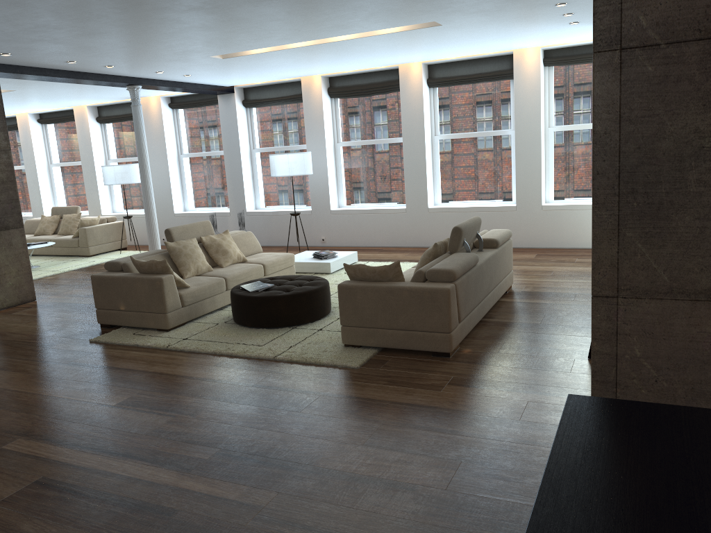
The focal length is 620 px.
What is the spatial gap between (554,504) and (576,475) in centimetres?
14

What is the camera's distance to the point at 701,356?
99.3 inches

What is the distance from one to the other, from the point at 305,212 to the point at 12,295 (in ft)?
16.5

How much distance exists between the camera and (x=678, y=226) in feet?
8.09

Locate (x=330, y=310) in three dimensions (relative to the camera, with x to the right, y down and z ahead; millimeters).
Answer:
(-268, 466, 6513)

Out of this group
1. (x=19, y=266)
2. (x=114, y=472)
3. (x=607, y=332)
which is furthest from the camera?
(x=19, y=266)

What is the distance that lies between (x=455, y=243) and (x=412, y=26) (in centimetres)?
277

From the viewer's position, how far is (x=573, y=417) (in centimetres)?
172

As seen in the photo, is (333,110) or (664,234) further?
(333,110)

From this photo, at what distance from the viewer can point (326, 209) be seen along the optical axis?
11113 millimetres

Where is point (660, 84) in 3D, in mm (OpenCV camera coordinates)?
(1186, -709, 2394)

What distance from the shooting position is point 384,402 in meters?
4.21

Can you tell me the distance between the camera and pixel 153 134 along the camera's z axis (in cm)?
1245

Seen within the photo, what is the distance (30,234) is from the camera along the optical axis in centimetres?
1304

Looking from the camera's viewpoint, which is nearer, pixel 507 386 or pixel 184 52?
pixel 507 386

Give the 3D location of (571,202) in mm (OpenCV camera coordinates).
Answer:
(3358, -1000, 9591)

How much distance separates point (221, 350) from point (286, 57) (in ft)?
15.0

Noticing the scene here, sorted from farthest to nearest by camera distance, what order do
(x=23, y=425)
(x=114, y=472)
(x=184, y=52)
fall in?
(x=184, y=52), (x=23, y=425), (x=114, y=472)

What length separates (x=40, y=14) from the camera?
16.9ft

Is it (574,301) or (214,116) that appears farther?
(214,116)

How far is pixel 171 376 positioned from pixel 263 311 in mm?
1300

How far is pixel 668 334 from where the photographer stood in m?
2.56

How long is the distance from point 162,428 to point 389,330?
6.52ft
